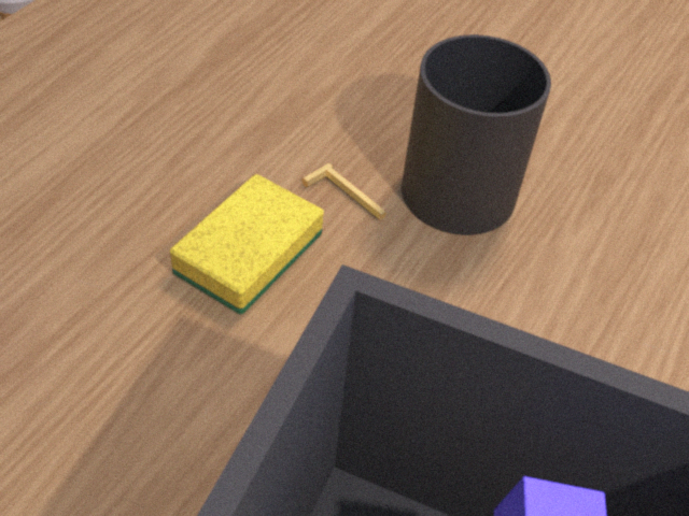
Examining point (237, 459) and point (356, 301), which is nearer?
point (237, 459)

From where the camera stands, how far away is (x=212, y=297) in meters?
0.606

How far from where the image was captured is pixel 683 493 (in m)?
0.410

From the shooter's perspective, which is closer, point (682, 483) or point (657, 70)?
point (682, 483)

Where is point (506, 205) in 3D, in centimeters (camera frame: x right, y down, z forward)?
(11.9, -3.8, 65.4)

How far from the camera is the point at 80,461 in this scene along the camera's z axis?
1.715 ft

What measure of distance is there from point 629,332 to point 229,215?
0.288 metres

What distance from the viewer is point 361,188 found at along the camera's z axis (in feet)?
2.256

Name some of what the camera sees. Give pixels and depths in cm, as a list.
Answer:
- mug (469, 146): 59.8 cm
- sponge (247, 243): 60.8 cm
- hex key (345, 187): 67.9 cm

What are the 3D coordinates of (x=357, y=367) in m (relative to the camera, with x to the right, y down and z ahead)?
(0.007, 0.054, 0.444)

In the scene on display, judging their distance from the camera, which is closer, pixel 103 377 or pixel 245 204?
pixel 103 377

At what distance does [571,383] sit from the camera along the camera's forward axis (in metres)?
0.387

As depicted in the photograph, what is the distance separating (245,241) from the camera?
2.000ft

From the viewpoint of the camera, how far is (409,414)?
45.5 cm

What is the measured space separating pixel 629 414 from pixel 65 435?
32.7 cm

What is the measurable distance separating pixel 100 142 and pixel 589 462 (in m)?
0.457

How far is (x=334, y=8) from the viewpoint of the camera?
2.772 ft

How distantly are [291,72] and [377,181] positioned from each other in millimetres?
149
